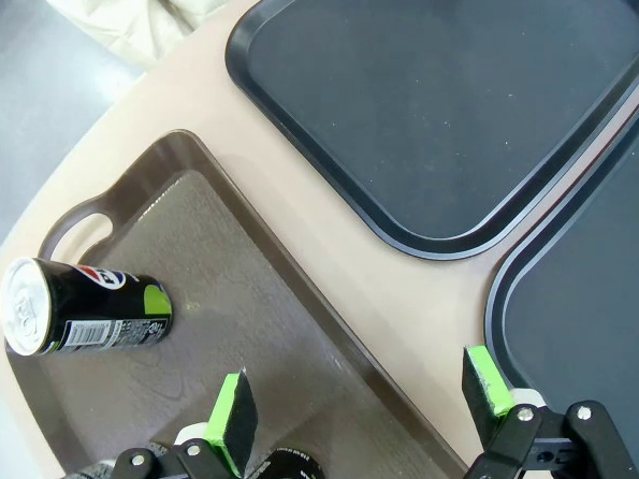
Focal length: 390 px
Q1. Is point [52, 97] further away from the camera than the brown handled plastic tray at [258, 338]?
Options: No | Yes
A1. Yes

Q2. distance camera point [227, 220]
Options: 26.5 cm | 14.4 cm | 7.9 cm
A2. 26.5 cm

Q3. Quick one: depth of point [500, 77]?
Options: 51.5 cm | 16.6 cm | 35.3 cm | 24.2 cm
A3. 24.2 cm

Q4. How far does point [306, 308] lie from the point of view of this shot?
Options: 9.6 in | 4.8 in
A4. 9.6 in

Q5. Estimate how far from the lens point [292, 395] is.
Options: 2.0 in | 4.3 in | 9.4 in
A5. 9.4 in

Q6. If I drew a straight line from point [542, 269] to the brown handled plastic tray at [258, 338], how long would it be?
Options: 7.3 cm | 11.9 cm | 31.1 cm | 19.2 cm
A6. 19.2 cm

